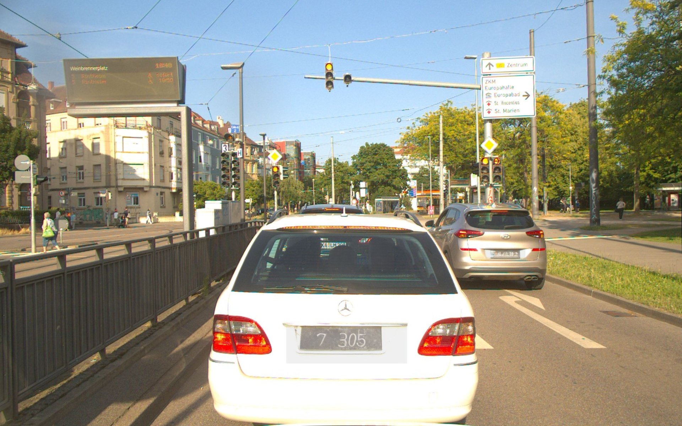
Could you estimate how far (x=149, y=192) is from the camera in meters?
75.5

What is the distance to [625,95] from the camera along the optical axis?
958 inches

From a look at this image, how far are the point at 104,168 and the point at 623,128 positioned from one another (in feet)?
217

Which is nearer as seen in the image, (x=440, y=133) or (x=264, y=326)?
(x=264, y=326)

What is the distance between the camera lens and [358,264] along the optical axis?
132 inches

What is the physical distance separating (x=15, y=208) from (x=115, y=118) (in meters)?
49.4

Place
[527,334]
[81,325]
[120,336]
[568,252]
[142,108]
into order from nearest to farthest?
[81,325]
[120,336]
[527,334]
[142,108]
[568,252]

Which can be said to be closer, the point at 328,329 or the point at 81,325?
the point at 328,329

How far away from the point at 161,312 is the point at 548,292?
23.7ft

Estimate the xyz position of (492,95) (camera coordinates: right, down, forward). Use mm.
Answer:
(4820, -3608, 19015)

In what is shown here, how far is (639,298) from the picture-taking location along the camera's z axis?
9.22 m

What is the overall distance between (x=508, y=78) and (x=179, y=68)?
43.8 feet

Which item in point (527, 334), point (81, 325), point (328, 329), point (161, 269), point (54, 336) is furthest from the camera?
point (527, 334)

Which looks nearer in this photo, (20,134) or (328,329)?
(328,329)

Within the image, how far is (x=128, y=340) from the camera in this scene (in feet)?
18.4

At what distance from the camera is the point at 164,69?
27.2 ft

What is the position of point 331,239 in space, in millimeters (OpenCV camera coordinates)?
(-91, 173, 3527)

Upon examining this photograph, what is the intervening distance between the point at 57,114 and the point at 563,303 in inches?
3195

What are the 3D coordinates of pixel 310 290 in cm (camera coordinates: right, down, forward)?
(-21, 45, 332)

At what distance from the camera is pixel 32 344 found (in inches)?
145

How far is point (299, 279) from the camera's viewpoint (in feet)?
11.5

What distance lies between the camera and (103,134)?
73.5 m

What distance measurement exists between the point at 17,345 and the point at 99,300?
4.17ft
